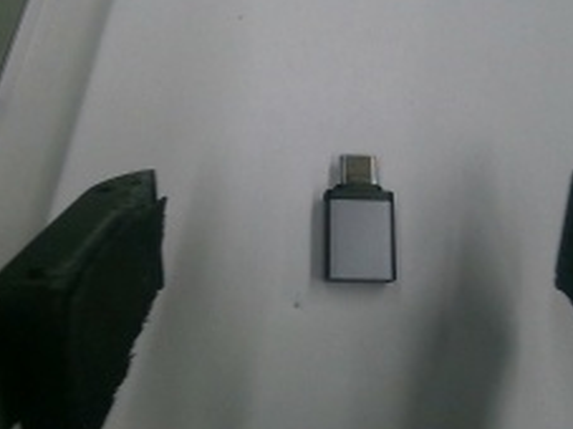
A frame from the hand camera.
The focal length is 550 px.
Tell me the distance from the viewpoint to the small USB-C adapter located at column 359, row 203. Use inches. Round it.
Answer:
4 inches
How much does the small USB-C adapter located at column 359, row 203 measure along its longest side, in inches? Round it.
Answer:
1 inch
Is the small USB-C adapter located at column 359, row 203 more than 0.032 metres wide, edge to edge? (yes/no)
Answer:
no
